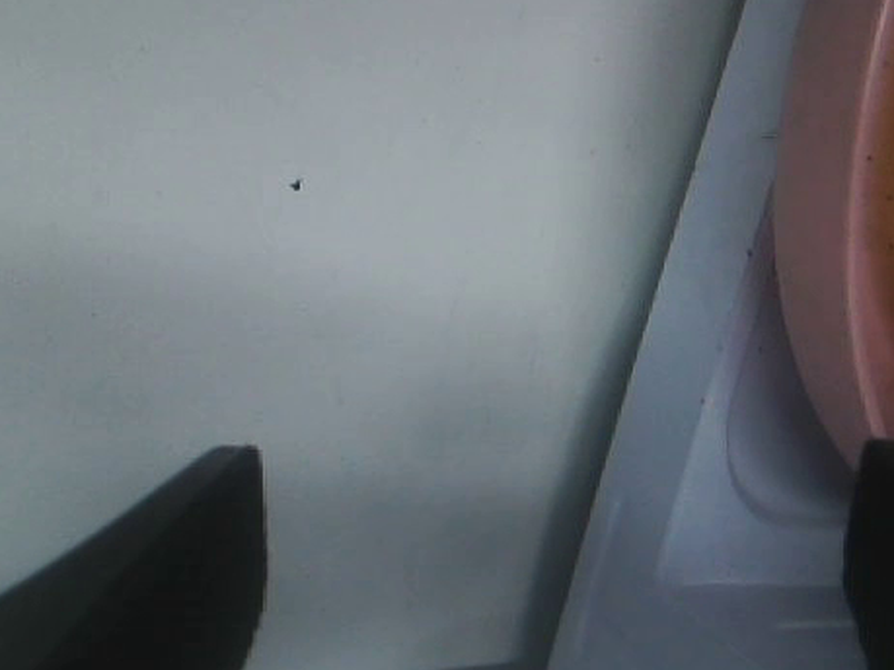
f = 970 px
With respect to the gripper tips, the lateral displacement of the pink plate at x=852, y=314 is 6.0 cm to the right.
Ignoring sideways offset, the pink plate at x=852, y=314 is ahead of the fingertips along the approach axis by 7.7 cm.
